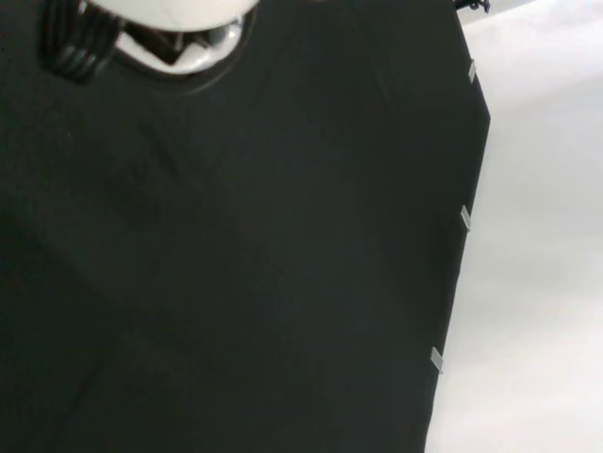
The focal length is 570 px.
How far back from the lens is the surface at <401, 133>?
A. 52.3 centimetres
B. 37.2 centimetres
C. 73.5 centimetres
C.
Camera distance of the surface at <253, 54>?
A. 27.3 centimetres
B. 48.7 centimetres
B.
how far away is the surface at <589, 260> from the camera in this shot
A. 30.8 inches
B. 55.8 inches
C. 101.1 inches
A.
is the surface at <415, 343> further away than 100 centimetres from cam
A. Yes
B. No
B.
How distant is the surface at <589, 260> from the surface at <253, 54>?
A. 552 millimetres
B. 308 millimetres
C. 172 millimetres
A.
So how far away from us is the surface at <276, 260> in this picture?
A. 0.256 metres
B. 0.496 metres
B.
